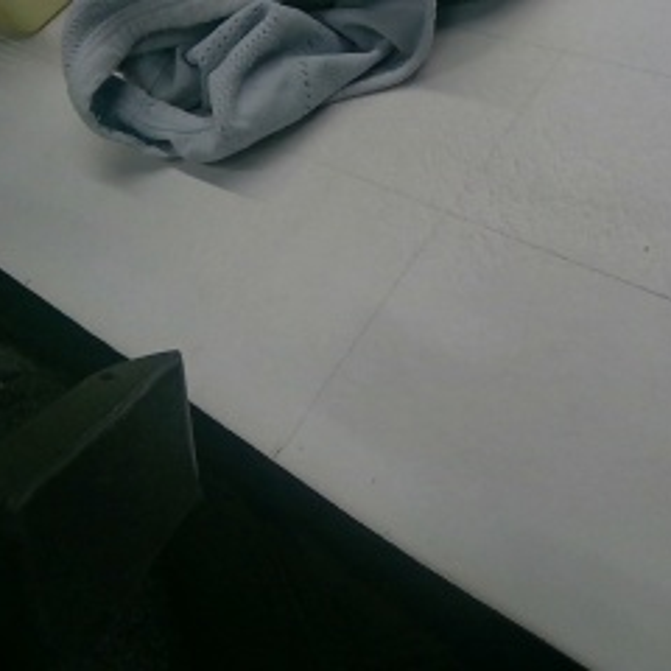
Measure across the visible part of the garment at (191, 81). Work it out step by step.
True size ≈ 13.8 cm
Opposite edges: (68, 81), (403, 81)
Size in pixels = 403 - 68 = 335 px
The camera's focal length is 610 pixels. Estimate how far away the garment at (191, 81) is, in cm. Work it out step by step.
Depth = focal length * true size / size in pixels = 610 * 13.8 / 335 = 25.1 cm
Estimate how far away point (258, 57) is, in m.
0.247
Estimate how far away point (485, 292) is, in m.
0.211
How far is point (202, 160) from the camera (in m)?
0.260
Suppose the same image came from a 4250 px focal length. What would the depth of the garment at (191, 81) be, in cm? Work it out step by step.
Depth = focal length * true size / size in pixels = 4250 * 13.8 / 335 = 175.1 cm
